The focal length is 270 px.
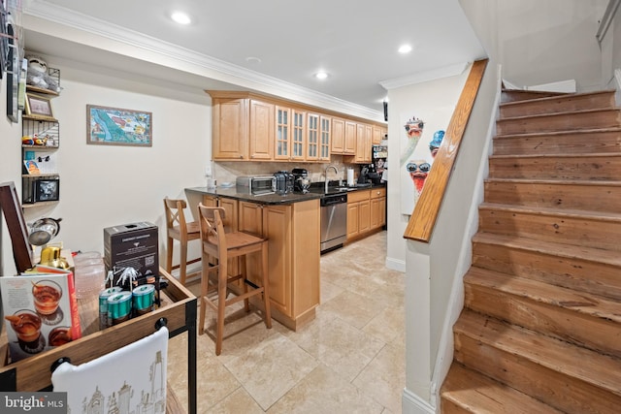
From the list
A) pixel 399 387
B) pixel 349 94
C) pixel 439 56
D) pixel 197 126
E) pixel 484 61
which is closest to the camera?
pixel 399 387

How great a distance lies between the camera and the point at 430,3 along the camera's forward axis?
5.98 ft

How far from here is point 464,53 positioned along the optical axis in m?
2.52

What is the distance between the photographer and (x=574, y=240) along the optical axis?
1.62 m

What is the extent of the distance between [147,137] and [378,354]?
3026 millimetres

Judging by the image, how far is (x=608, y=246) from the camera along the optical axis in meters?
1.52

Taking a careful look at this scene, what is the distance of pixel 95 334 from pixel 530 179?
8.45ft

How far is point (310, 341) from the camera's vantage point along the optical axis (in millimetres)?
2074

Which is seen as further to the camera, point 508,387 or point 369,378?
point 369,378

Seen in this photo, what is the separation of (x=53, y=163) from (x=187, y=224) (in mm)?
1214

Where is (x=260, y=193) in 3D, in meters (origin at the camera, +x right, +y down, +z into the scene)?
(-0.56, -0.15, 3.02)

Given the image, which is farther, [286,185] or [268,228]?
[286,185]

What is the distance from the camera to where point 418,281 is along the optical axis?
49.7 inches

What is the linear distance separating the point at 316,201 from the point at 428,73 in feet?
6.59

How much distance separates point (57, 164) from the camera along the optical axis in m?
2.39

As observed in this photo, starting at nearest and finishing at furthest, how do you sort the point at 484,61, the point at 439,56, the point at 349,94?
the point at 484,61 < the point at 439,56 < the point at 349,94

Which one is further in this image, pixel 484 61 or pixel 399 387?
pixel 484 61

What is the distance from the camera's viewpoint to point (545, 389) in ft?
4.07

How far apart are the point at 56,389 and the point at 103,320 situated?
0.54ft

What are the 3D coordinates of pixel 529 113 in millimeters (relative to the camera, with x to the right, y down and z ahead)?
(2075, -884, 2555)

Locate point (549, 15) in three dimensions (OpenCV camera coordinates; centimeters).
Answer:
(319, -255, 359)

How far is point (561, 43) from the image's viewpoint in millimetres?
3635

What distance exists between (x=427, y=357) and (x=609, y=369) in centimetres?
75
